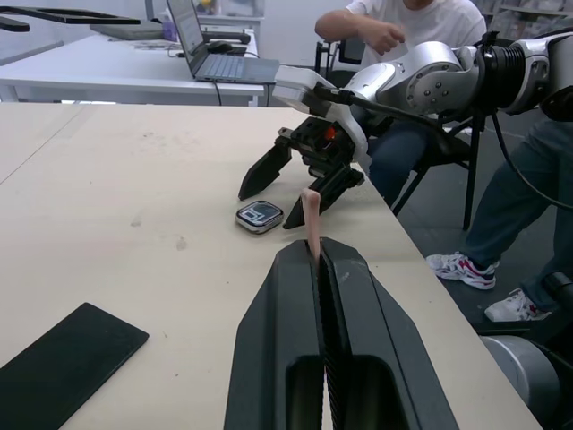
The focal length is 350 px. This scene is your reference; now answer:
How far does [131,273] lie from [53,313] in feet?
0.180

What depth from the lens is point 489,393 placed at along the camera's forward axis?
0.207m

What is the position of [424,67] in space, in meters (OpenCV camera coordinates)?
(0.121, -0.130, 0.308)

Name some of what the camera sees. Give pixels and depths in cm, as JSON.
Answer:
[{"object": "person", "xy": [403, 27], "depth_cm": 100.0}]

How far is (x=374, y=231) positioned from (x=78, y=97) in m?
0.877

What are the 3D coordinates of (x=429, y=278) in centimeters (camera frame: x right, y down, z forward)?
(11.7, 5.1, 28.9)

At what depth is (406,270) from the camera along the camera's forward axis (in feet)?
0.964

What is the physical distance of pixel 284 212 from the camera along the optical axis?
350 millimetres

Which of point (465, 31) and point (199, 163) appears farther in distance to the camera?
point (465, 31)

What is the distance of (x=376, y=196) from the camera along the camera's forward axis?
0.394m

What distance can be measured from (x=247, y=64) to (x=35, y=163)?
84.1 cm

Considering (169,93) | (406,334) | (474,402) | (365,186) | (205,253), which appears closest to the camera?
(406,334)

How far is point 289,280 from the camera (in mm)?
73

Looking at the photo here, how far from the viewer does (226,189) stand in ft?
1.257

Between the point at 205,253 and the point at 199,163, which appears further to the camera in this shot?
the point at 199,163

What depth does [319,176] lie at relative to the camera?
1.164 ft

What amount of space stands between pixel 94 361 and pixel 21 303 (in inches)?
3.22

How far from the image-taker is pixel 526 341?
0.368 m
